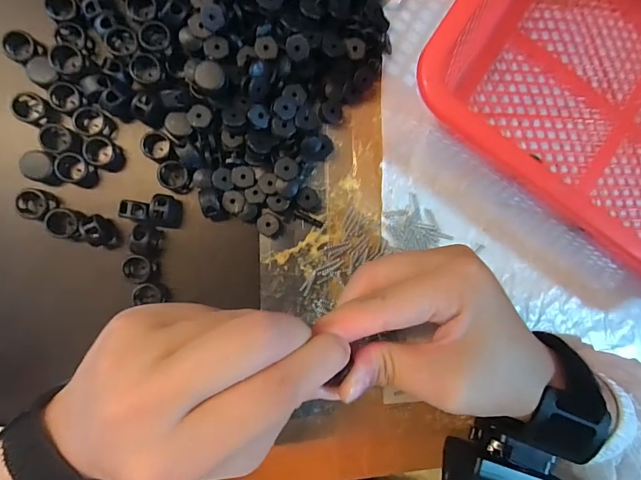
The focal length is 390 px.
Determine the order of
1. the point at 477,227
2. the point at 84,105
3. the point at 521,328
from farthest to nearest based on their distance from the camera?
the point at 477,227 > the point at 84,105 > the point at 521,328

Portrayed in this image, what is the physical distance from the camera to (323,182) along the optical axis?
25.2cm

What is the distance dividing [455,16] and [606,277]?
0.217 metres

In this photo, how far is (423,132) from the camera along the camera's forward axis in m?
0.258

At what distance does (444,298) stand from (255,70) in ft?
0.513

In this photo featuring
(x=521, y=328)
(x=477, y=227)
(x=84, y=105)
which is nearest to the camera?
(x=521, y=328)

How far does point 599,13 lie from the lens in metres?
0.267

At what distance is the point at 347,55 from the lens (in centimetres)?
23.7

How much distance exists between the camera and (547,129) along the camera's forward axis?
0.264m

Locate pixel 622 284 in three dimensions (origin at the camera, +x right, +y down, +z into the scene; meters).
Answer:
(0.221, 0.033, 0.272)

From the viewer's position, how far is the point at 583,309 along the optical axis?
10.66 inches

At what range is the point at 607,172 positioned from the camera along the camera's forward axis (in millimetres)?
268

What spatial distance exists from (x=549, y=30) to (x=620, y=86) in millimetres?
66

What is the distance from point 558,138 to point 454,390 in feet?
0.664

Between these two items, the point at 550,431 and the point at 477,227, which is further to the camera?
the point at 477,227

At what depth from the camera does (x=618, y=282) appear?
0.892ft

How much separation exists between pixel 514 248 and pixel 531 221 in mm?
22

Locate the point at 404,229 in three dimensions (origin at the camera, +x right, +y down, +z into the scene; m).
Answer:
(0.056, -0.007, 0.255)

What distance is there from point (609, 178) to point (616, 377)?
0.138m

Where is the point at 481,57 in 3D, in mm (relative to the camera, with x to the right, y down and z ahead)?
(110, -124, 259)

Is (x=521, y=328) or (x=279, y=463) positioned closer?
(x=521, y=328)

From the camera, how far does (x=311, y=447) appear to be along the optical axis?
0.841 ft

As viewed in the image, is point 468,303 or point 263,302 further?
point 263,302
